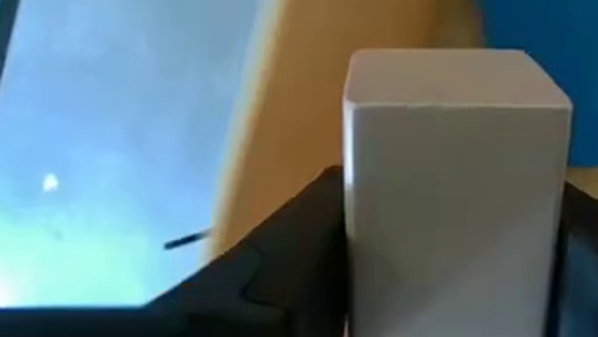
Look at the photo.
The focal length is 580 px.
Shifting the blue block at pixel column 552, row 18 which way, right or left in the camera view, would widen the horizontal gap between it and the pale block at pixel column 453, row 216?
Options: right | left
right
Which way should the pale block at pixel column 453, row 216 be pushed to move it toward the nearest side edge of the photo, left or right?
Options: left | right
right
